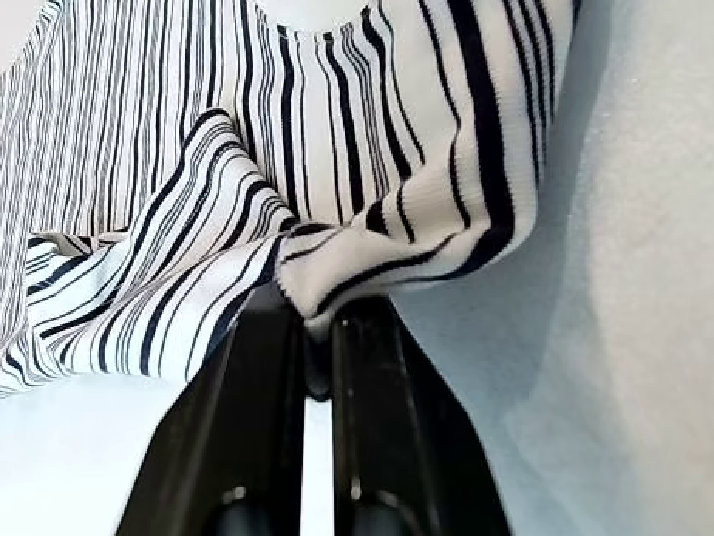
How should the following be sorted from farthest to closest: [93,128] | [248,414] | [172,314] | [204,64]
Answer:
[93,128] → [204,64] → [172,314] → [248,414]

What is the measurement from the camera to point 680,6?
0.085 metres

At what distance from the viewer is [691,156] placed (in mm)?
80

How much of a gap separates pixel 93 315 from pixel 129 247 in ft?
0.089

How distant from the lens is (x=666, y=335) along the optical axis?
77mm

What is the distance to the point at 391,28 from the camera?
11.0cm

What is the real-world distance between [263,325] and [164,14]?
7.88 inches

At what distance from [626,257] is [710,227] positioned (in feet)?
0.040

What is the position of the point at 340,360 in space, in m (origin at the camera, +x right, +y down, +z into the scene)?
(-0.002, 0.014, 0.068)

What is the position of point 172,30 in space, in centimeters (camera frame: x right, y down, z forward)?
(-8.1, -10.4, 20.0)

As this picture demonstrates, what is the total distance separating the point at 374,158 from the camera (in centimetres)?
10.8

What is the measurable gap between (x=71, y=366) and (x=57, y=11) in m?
0.291

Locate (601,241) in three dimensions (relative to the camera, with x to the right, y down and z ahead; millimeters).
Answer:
(43, -5, 84)

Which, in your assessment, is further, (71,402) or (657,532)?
(71,402)

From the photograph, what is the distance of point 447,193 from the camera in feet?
0.272

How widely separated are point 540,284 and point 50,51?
0.372 metres

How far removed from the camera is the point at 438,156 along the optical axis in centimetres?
8.6

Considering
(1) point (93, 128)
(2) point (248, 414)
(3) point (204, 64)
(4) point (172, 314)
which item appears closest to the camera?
(2) point (248, 414)

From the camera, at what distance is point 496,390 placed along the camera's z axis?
3.49 inches

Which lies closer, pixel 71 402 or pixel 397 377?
pixel 397 377

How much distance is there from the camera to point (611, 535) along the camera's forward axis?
76 millimetres

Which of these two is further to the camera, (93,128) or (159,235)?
(93,128)

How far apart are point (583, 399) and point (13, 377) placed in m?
0.246
